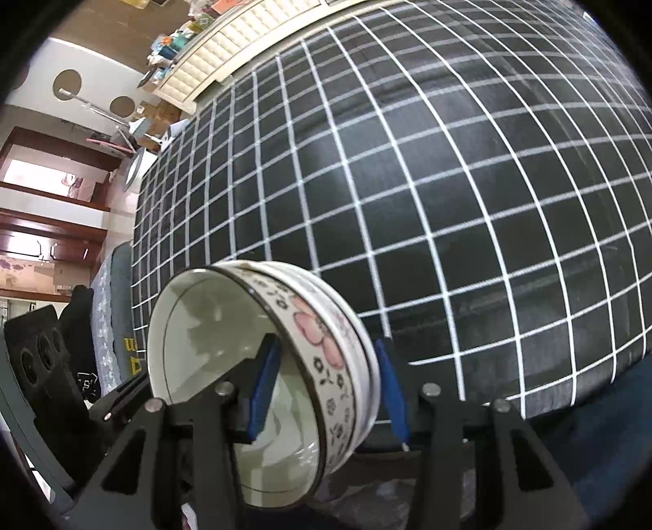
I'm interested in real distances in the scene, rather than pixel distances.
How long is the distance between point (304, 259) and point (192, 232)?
0.647 feet

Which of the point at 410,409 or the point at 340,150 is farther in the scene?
the point at 340,150

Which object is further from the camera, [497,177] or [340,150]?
[340,150]

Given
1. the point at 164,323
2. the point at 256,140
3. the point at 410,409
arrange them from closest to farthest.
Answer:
the point at 410,409 < the point at 164,323 < the point at 256,140

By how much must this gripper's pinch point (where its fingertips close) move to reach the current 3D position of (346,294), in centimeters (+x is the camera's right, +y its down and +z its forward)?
(1.5, -2.2, 7.0)

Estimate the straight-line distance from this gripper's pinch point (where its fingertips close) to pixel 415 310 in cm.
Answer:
7.8

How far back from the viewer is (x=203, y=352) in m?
0.131

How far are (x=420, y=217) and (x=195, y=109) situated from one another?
1.844 m

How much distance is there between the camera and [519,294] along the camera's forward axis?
5.45 inches

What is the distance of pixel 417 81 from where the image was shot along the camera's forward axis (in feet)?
0.605

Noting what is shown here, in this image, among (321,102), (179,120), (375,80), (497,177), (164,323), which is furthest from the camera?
(179,120)

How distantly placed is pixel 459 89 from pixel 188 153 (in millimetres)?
424

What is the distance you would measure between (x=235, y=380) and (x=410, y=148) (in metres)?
0.209

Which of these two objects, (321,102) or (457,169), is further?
(321,102)

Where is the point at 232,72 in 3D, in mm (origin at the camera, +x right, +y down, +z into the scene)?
(-593, -1283, 1083)

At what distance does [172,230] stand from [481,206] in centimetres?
40.9

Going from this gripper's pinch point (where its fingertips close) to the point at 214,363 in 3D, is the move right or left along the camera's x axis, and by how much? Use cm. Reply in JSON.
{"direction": "left", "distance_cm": 7.0}

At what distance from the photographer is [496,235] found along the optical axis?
0.150 metres

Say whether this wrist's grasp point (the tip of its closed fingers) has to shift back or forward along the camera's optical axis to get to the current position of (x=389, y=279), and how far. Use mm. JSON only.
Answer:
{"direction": "forward", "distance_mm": 56}

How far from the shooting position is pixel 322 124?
0.750 feet

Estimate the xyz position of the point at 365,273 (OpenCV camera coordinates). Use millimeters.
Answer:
(30, -2, 194)

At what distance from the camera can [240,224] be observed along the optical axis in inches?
10.37

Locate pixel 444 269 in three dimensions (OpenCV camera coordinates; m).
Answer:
(0.085, -0.005, 0.167)

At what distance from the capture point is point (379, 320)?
18.5cm

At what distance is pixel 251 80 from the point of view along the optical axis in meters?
0.306

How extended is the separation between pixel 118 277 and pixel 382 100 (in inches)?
32.15

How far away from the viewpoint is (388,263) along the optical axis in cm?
18.6
